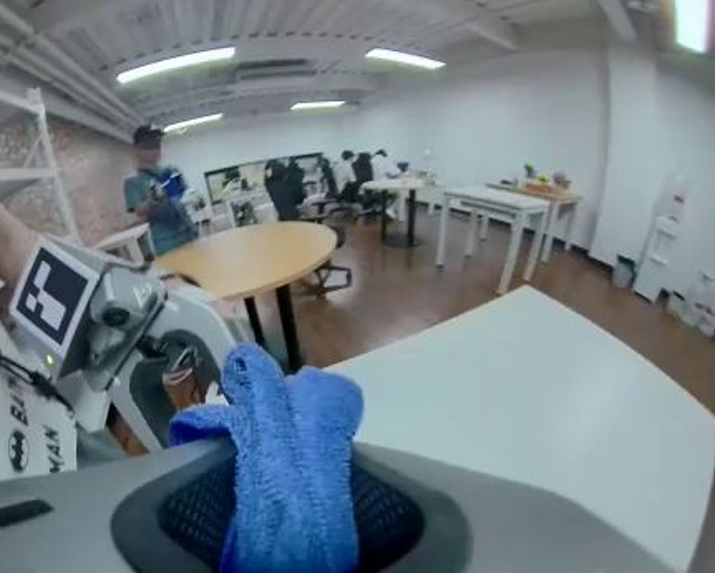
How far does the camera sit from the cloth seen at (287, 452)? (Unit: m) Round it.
About 0.06 m.
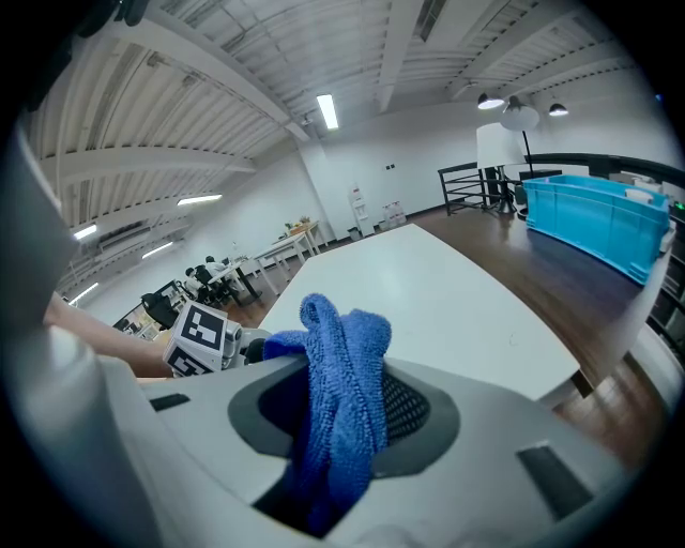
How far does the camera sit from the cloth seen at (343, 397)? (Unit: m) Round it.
About 0.06 m.
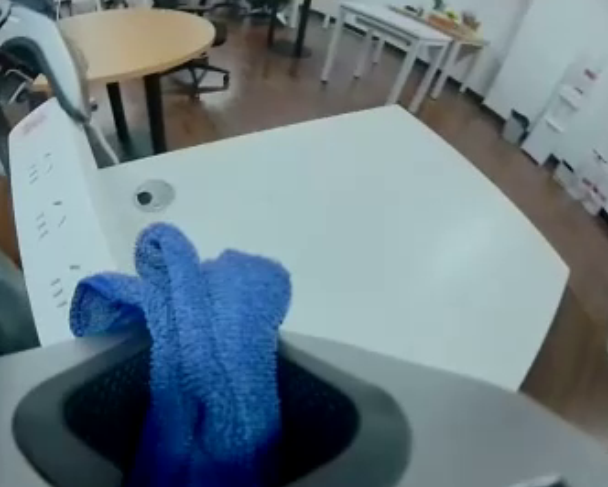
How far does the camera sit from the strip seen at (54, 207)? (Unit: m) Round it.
About 0.11 m.
